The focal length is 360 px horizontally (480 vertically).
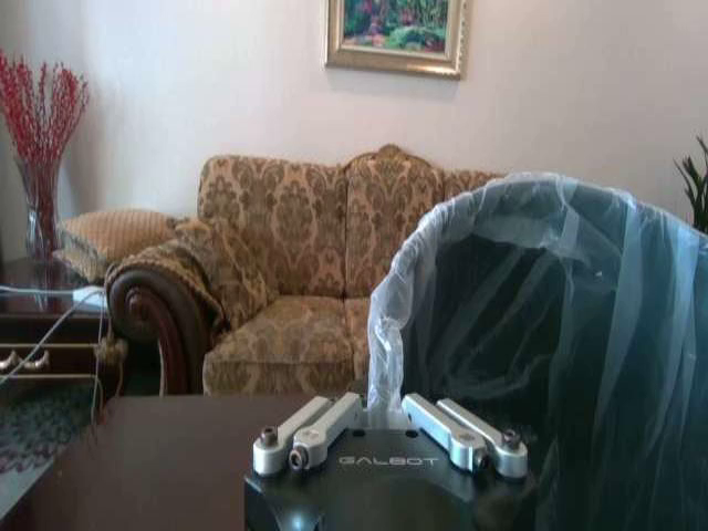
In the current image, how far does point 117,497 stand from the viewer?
0.607 m

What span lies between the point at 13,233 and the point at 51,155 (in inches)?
19.15

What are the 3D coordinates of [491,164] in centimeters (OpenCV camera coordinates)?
(83.4, -48.7, 226.0)

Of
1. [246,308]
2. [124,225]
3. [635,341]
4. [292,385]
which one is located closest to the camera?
[635,341]

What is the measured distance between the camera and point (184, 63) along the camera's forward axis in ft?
6.569

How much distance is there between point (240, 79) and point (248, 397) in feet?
5.209

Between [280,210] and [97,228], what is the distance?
82.0cm

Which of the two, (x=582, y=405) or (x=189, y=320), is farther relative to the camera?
(x=189, y=320)

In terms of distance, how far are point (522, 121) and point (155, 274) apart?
2.127 meters

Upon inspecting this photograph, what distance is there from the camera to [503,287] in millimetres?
314

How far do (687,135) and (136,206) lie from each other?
3.500m

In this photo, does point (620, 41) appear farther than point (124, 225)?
Yes

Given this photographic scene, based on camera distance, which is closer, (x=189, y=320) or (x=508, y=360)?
(x=508, y=360)

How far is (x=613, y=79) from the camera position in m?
2.285

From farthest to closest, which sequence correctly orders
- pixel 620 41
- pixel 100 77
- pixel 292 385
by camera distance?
pixel 620 41 → pixel 100 77 → pixel 292 385

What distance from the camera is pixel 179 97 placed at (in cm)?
202.0

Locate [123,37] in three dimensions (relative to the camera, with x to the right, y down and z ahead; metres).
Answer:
(-1.279, -0.940, 1.951)

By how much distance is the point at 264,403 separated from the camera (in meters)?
0.908

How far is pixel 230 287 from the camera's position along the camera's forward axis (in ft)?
4.687

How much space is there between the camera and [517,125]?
2254 millimetres

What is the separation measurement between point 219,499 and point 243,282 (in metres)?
0.941

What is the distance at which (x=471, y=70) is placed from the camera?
2189 mm

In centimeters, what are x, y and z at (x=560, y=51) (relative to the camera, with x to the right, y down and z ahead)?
(125.2, -100.6, 222.7)
